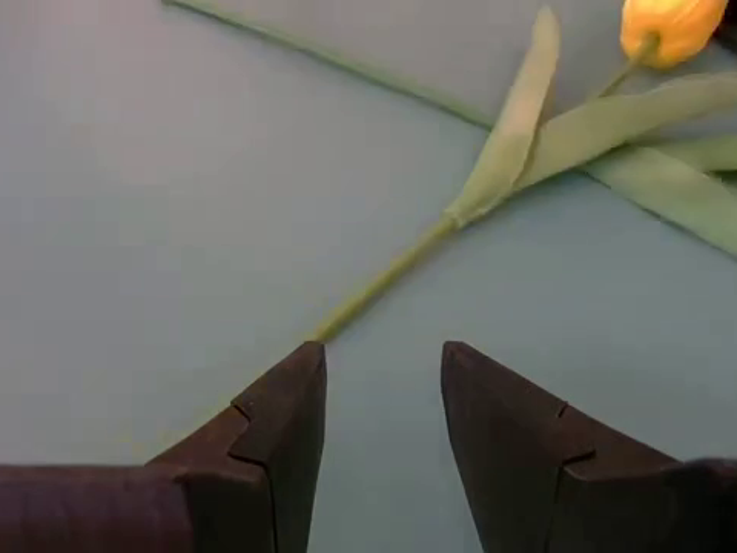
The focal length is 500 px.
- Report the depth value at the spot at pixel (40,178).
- 157 mm
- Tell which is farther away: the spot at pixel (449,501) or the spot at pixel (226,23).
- the spot at pixel (226,23)
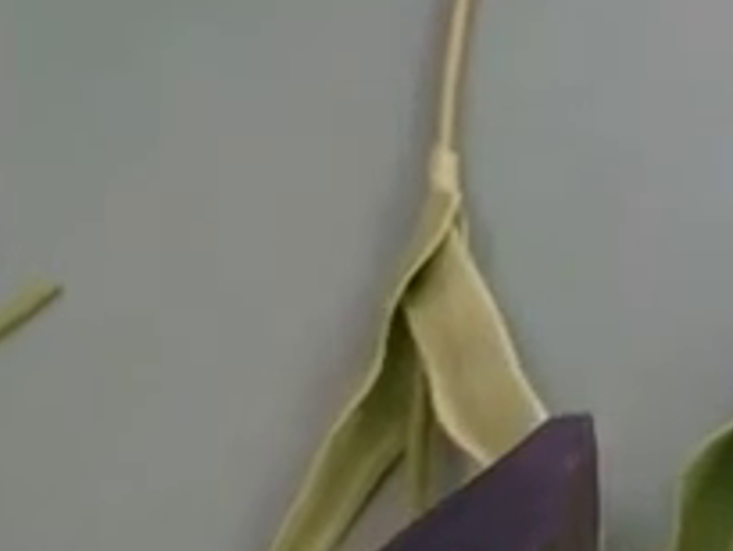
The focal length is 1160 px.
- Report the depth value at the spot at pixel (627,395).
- 217 mm
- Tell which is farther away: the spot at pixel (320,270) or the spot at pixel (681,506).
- the spot at pixel (320,270)
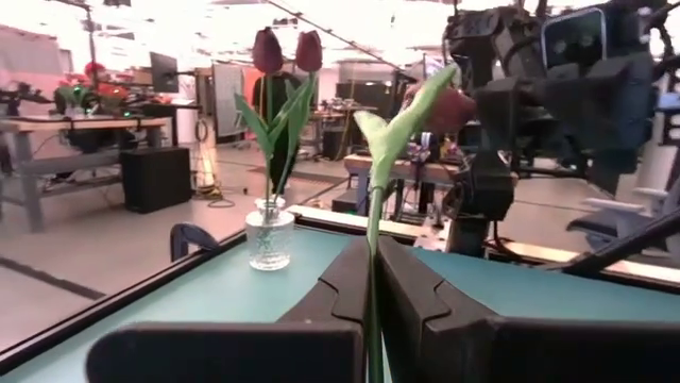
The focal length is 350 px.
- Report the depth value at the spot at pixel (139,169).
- 3308 mm
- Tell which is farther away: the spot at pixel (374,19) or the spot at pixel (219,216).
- the spot at pixel (374,19)
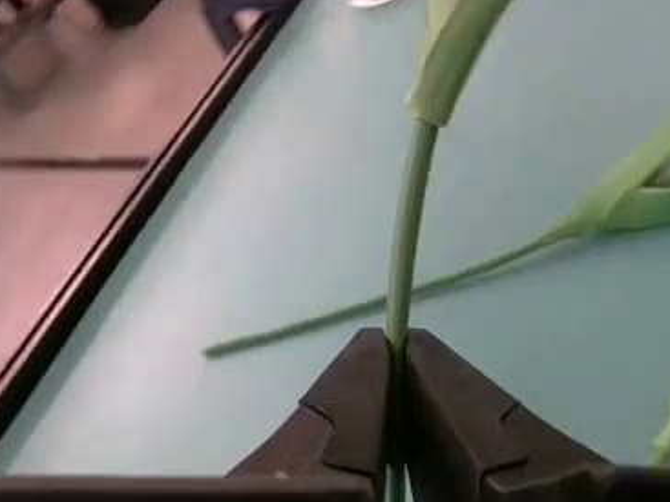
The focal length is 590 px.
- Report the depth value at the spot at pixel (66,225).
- 2249 mm
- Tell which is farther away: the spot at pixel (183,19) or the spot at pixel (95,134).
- the spot at pixel (183,19)
